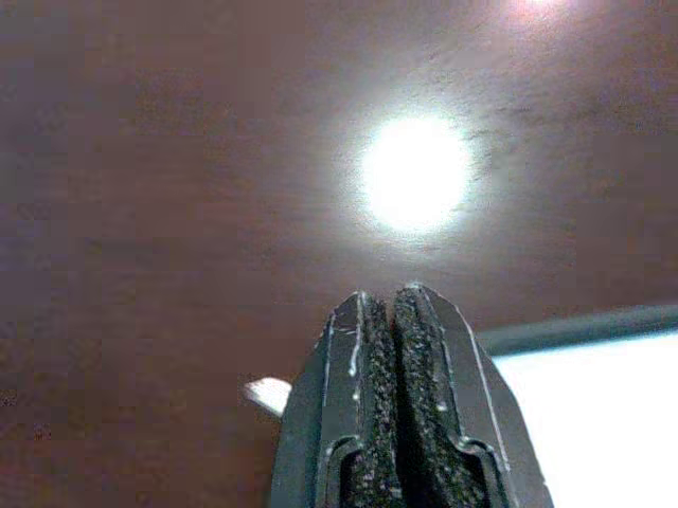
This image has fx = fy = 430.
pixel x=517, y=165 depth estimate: 128 millimetres
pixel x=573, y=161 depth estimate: 126 millimetres
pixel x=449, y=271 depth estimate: 121 millimetres
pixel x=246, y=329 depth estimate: 118 millimetres
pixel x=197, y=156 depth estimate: 133 millimetres
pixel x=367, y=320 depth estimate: 85 millimetres
